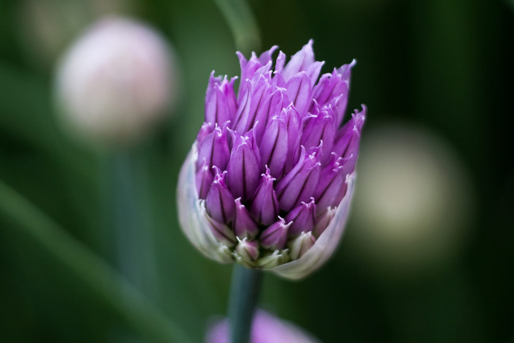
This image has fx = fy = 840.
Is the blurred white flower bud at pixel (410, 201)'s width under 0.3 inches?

no

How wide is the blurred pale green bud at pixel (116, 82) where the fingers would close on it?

around 0.7 inches

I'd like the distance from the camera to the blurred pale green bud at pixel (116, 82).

around 4.6 inches

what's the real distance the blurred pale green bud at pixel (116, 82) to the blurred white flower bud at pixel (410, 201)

around 1.8 inches

